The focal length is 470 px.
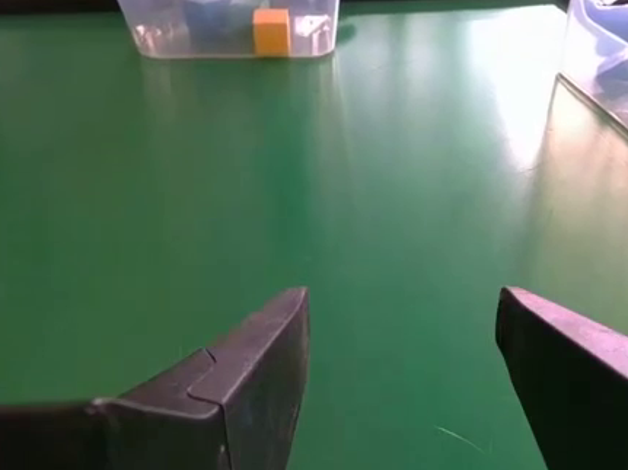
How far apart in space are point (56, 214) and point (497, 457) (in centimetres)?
26.9

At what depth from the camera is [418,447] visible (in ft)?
0.613

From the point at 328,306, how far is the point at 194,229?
9.5cm

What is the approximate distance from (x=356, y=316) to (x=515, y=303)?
5.70 inches

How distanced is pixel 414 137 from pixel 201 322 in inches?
8.19

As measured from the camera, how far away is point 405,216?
288mm

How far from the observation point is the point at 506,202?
294mm

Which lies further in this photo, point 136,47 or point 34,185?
point 136,47

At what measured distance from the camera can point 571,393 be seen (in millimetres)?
73

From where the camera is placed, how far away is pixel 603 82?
37.8cm

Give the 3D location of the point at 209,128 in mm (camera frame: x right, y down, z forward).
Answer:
(-76, -79, 363)

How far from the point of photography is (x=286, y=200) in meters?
0.301

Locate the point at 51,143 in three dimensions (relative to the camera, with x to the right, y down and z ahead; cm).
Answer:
(-18.1, -6.4, 35.1)

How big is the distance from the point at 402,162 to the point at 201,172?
5.33 inches

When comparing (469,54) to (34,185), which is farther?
(469,54)

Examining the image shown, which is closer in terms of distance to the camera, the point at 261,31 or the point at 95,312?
the point at 95,312

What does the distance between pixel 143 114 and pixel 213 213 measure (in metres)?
0.137

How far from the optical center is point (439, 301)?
23.9cm

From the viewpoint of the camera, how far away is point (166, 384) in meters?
0.067

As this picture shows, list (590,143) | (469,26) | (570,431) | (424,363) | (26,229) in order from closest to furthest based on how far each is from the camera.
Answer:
1. (570,431)
2. (424,363)
3. (26,229)
4. (590,143)
5. (469,26)

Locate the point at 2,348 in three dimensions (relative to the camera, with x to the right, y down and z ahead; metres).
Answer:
(-0.138, 0.051, 0.229)

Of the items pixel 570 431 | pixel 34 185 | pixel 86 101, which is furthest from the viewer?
pixel 86 101

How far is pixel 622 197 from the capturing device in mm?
296
